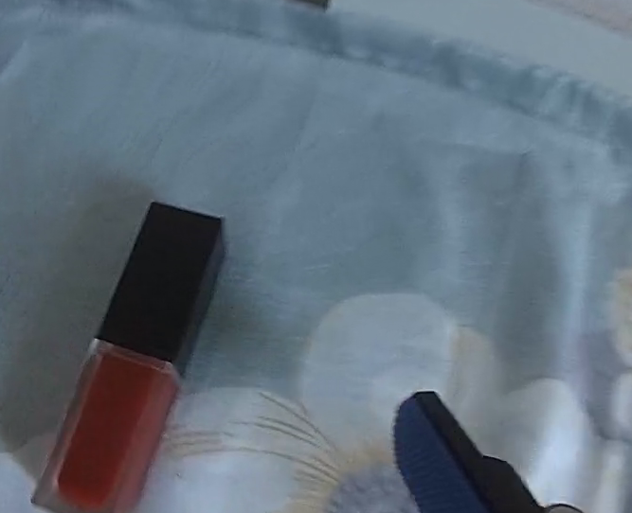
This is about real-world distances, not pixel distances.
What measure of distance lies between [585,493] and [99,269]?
0.153 meters

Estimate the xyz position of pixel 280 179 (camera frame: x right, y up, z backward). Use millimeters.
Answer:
(-10, 22, -168)

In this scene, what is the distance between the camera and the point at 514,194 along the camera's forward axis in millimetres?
175

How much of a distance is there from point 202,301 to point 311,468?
51 mm

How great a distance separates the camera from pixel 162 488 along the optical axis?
5.36 inches

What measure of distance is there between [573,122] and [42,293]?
0.180 meters

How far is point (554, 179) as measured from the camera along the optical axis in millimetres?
181

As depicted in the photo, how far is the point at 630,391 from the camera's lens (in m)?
0.159

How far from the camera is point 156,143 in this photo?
0.558 ft

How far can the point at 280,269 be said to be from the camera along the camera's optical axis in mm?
160

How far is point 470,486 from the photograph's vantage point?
0.088 metres

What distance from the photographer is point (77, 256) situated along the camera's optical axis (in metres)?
0.155

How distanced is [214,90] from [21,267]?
0.267 feet

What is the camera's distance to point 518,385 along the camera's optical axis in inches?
6.06

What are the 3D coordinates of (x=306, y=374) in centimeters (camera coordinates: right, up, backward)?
(-0.2, -3.1, -15.1)

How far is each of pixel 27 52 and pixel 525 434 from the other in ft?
0.663

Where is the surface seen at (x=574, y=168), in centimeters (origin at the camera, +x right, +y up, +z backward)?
(8.9, 2.8, -18.4)

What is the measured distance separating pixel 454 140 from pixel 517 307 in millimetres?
55
